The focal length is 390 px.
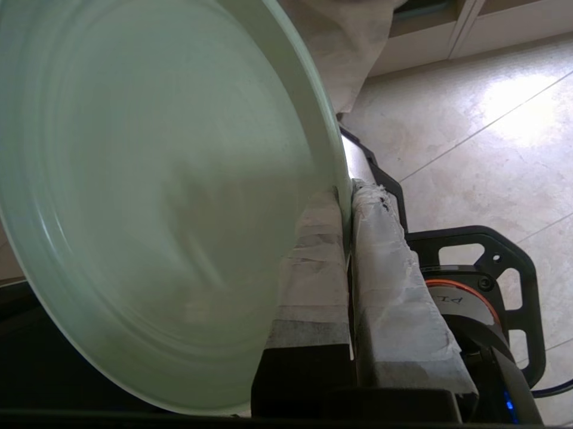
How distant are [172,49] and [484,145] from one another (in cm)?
106.8

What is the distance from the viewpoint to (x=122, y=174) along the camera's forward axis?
0.683 ft

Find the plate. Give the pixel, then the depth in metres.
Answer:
[145, 196], 0.209 metres

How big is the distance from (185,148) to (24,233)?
9.7 centimetres

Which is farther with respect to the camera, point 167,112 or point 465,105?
point 465,105

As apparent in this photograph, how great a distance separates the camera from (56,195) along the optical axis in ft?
0.695

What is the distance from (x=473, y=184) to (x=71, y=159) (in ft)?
3.551

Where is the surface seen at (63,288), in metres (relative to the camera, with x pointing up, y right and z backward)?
(-0.040, -0.119, -0.213)

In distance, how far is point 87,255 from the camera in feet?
0.720

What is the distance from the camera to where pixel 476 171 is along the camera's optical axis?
105.9 cm

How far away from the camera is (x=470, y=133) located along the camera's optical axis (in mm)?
1042

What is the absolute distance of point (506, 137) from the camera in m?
1.015

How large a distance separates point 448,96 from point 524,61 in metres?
0.207

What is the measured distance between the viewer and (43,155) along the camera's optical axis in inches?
8.00

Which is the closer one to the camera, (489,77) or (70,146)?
(70,146)

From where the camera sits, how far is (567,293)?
1050 mm

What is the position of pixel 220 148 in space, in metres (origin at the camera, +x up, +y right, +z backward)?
(0.031, -0.030, -0.183)
